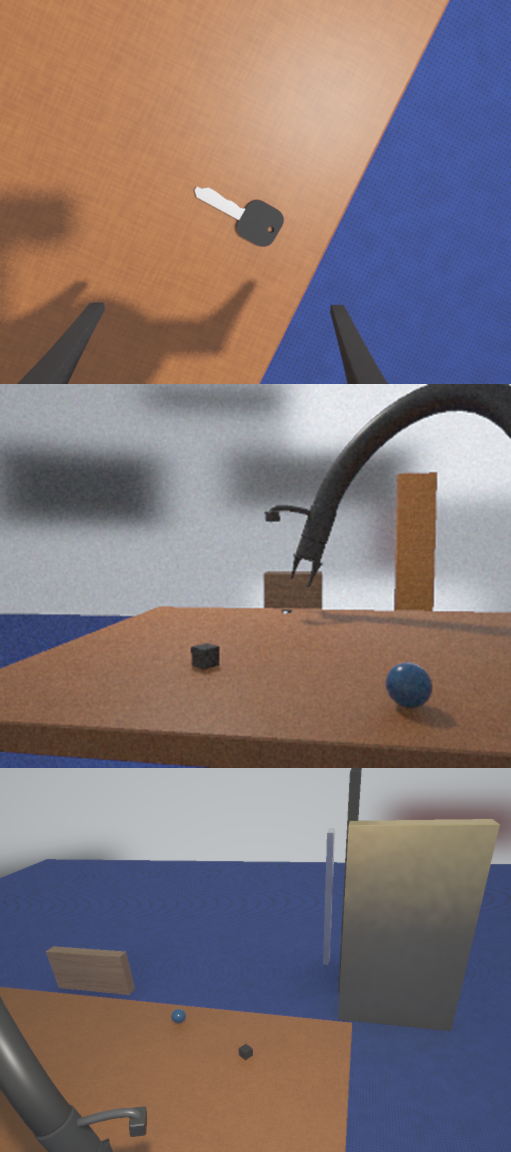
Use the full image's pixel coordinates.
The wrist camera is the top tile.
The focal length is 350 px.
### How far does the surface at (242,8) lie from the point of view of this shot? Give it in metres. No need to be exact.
around 0.20m

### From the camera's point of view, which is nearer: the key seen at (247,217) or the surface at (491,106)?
the key seen at (247,217)

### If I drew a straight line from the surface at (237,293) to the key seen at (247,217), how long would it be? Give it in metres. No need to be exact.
around 0.05m

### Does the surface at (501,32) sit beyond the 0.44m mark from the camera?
yes

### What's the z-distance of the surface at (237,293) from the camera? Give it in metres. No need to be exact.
around 0.22m

